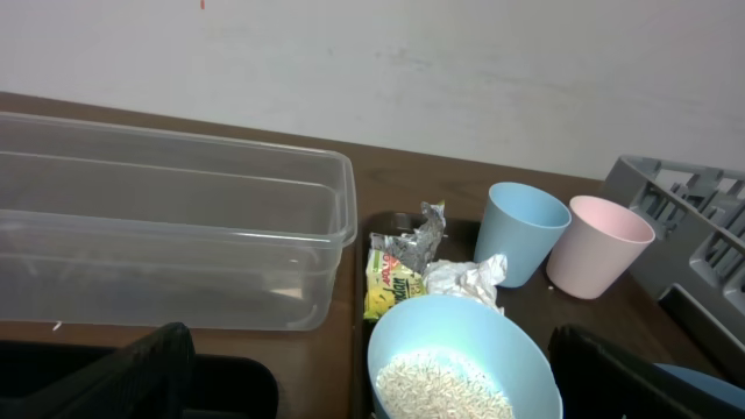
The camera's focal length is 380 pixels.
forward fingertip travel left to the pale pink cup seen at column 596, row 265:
217 millimeters.
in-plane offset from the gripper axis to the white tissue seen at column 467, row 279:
Right: 81 millimeters / down: 128 millimeters.
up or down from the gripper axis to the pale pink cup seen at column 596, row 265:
Down.
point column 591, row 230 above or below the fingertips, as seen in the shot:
Above.
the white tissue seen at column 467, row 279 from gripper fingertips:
252 millimeters.
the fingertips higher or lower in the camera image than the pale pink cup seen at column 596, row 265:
Lower.
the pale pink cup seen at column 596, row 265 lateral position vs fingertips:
Right: 203 millimeters.
